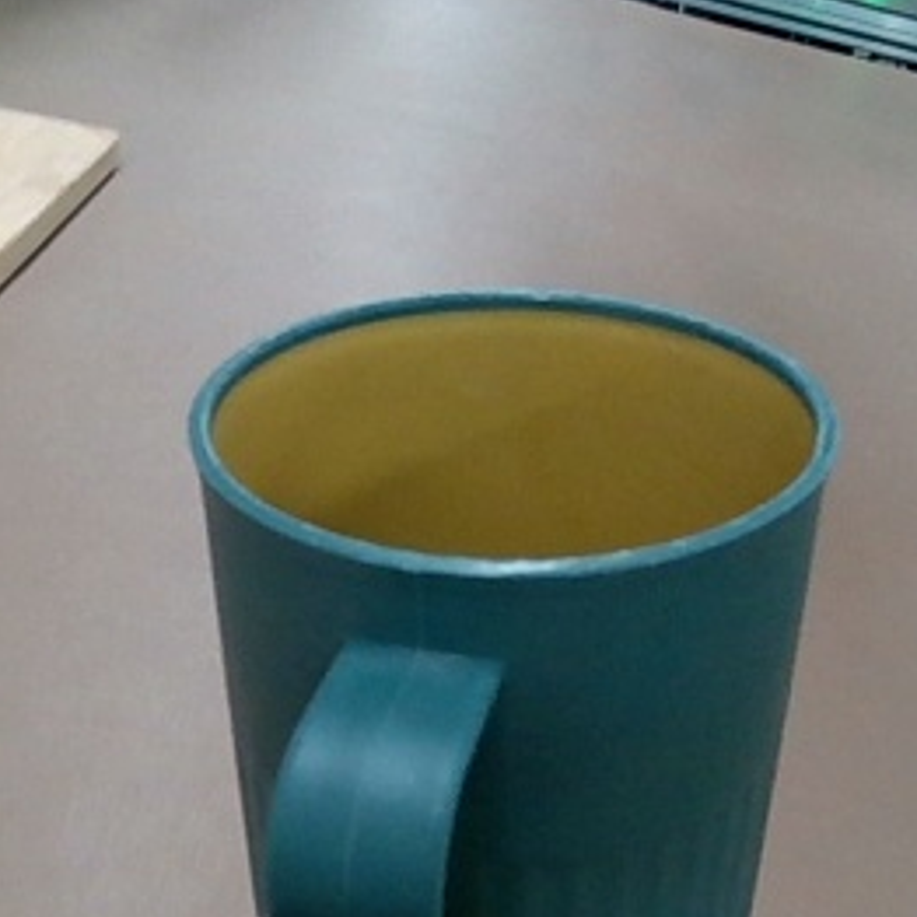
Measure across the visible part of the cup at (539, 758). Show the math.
Real size ≈ 6.6 cm
Opposite edges: (244, 799), (782, 726)
Size in pixels = √((782 − 244)² + (799 − 726)²) = 543 px
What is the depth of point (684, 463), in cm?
18.9
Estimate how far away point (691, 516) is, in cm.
19.1
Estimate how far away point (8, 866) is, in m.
0.28
